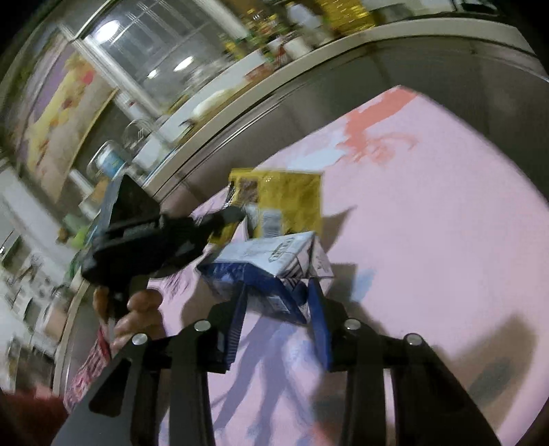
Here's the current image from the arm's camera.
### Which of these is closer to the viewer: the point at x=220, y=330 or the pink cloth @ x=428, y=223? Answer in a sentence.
Of the point at x=220, y=330 and the pink cloth @ x=428, y=223, the shallower in depth is the point at x=220, y=330.

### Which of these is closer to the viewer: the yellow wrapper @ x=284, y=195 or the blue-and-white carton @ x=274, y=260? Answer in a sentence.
Of the yellow wrapper @ x=284, y=195 and the blue-and-white carton @ x=274, y=260, the shallower in depth is the blue-and-white carton.

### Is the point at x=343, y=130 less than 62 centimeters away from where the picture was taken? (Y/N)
Y

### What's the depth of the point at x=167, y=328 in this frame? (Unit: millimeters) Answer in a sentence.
The point at x=167, y=328 is at a depth of 270 millimeters.

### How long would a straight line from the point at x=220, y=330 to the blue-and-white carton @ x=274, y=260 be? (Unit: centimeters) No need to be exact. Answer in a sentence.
distance from the point at x=220, y=330 to the blue-and-white carton @ x=274, y=260 is roughly 6 centimeters

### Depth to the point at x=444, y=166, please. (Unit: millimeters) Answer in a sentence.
Measured from the camera, the point at x=444, y=166 is 143 millimeters away.

